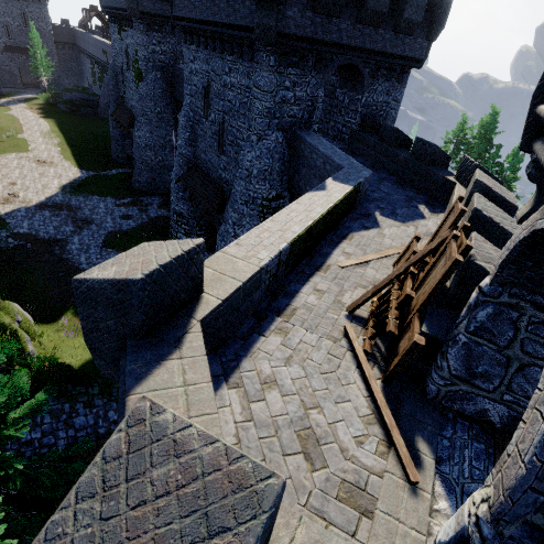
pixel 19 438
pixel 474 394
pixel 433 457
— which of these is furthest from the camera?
pixel 19 438

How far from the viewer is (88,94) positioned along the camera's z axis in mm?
56685

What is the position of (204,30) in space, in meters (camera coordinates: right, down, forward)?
(-3.48, -12.56, 18.63)

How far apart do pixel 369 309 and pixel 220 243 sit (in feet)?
47.0

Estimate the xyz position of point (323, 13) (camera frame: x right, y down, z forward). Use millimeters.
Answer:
(2173, -10814, 14837)

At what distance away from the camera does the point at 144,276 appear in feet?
14.2

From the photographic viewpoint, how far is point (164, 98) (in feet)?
105

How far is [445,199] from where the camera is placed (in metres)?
14.2

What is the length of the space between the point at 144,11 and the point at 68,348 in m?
26.4

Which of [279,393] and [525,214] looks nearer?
[525,214]

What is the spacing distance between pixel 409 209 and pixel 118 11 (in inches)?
1256

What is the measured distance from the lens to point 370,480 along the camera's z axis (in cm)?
456

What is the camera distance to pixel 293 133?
18032mm

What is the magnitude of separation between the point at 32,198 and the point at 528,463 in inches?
1405

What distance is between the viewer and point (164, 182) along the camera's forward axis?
35.0m

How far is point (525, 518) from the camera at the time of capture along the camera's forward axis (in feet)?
6.68

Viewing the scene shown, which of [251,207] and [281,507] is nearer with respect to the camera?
[281,507]

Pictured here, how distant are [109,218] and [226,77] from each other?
54.1ft

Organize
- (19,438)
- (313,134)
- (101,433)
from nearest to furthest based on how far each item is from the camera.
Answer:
1. (19,438)
2. (101,433)
3. (313,134)

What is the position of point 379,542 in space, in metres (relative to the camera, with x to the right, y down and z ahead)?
(1.24, 3.10, 3.96)

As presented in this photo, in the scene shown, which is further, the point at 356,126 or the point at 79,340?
the point at 356,126

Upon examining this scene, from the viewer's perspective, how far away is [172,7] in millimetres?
20938

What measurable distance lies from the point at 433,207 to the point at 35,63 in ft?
261
